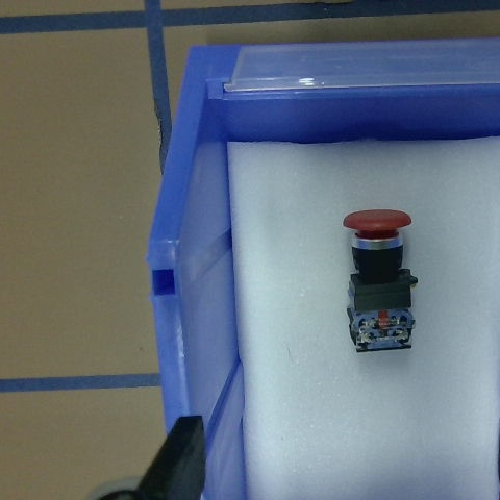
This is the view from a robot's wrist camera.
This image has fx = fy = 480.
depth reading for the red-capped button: 268 mm
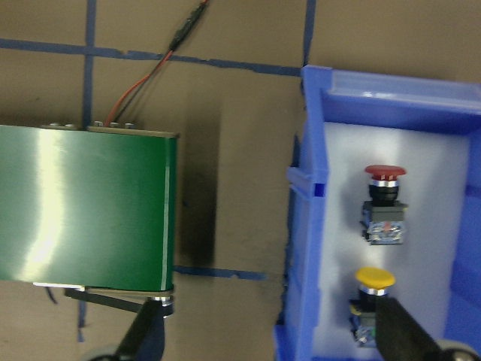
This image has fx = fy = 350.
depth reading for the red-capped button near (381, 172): 353 mm
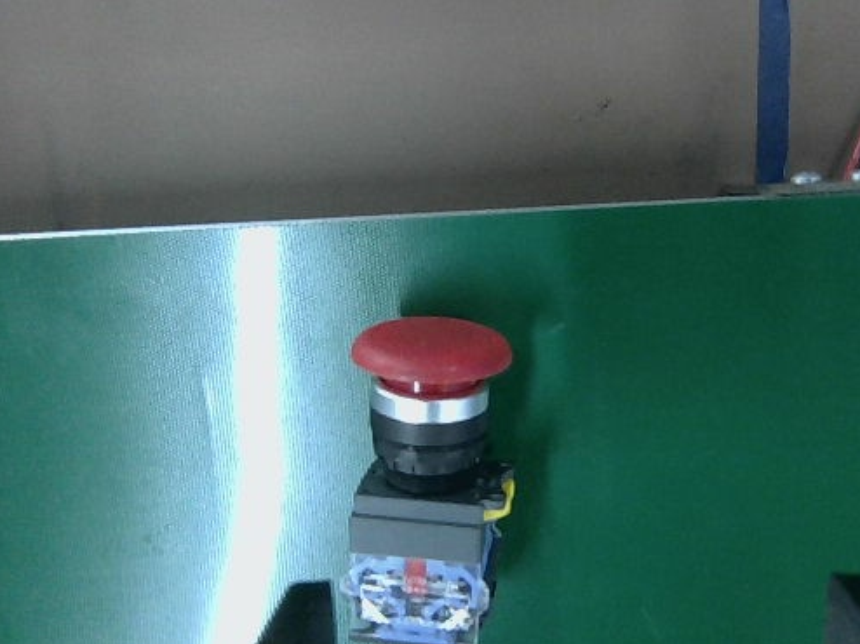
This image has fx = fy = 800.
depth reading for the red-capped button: 192 mm
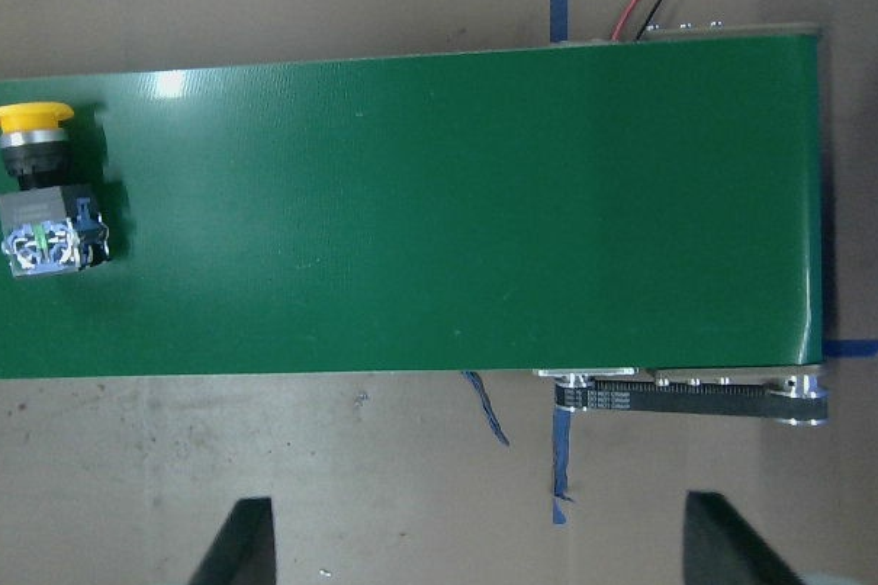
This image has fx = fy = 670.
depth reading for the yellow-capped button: 311 mm
